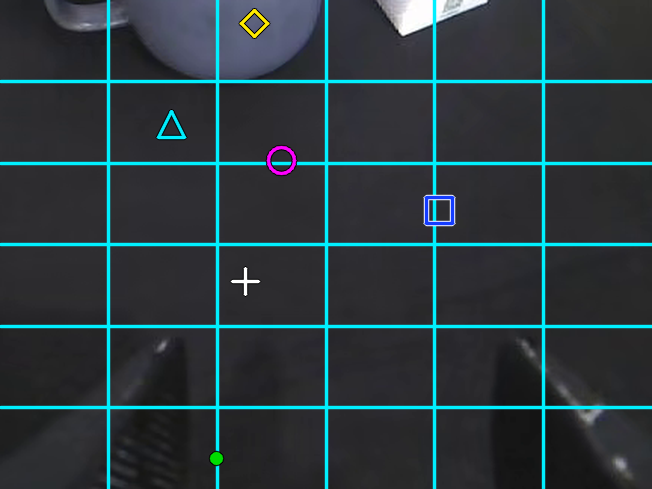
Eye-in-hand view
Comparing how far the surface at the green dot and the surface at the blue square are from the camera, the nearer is the surface at the green dot.
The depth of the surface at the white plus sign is 0.292 m.
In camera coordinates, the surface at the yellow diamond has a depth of 0.301 m.
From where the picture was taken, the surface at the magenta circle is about 0.317 m away.
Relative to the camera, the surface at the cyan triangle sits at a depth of 0.325 m.
